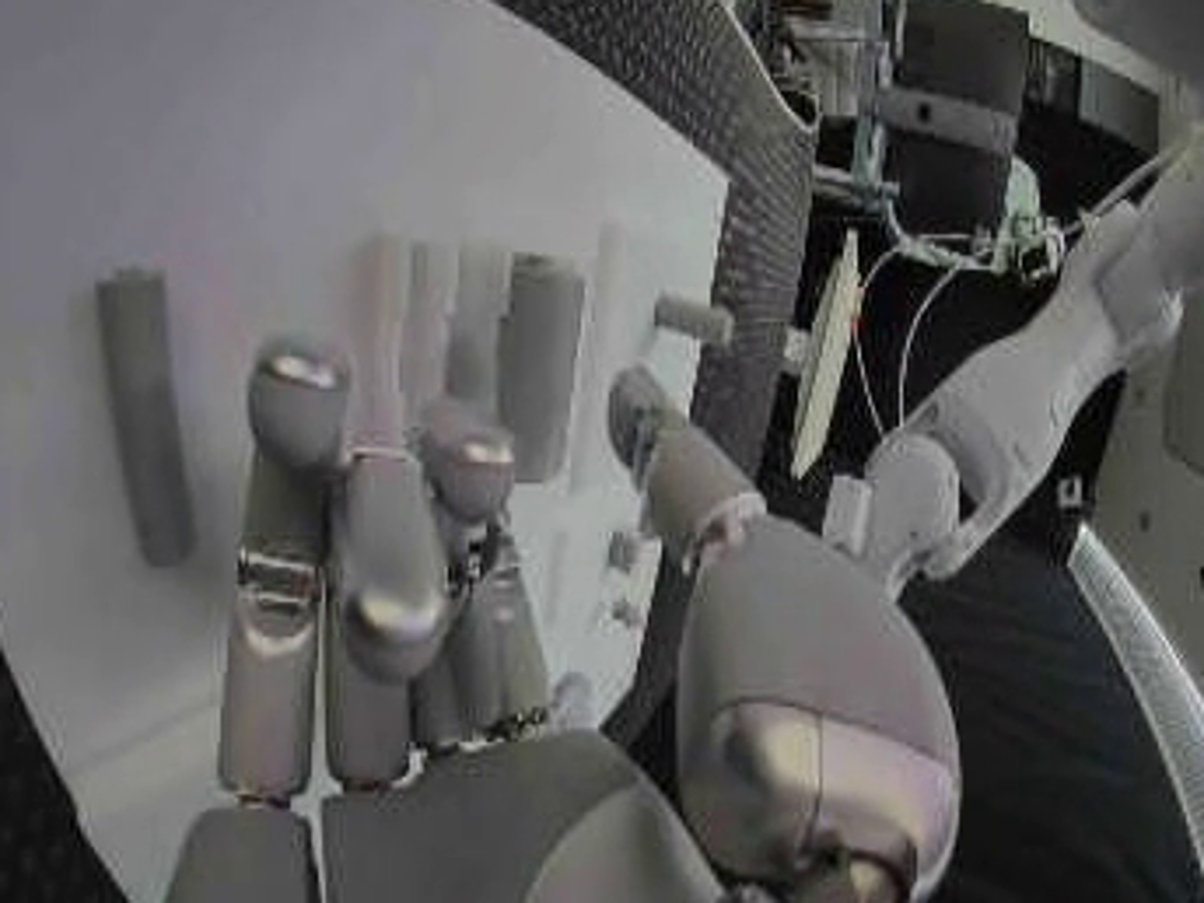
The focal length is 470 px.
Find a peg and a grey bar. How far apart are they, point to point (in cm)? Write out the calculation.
Peg: pixel (544, 365), depth ≈ 15.0 cm
Grey bar: pixel (148, 414), depth ≈ 7.2 cm
Difference across the image ≈ 7.9 cm
Depth difference = 15.0 − 7.2 = 7.8 cm
Total distance = √(difference across the image² + depth difference²) = √(7.9² + 7.8²) = 11.1 cm
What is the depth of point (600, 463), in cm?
25.3
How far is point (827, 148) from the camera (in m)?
1.581
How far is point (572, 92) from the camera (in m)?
0.162
